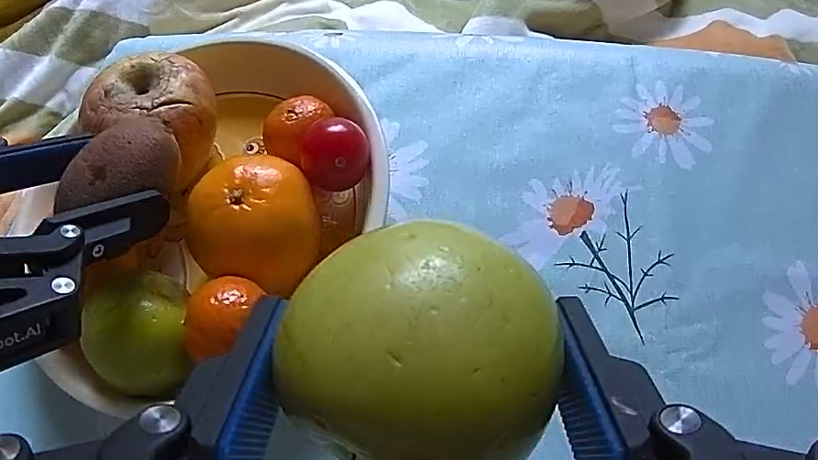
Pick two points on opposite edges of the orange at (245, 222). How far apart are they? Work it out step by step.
True size ≈ 5.1 cm
Opposite edges: (189, 219), (320, 228)
Apparent size = √((320 − 189)² + (228 − 219)²) = 131 px
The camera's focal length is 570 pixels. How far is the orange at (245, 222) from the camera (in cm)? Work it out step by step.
Depth = focal length × true size / apparent size = 570 × 5.1 / 131 = 22.2 cm
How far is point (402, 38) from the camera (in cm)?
32.1
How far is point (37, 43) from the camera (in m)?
0.617
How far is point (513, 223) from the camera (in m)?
0.246
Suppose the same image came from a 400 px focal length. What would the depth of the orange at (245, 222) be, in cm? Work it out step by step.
Depth = focal length × true size / apparent size = 400 × 5.1 / 131 = 15.6 cm
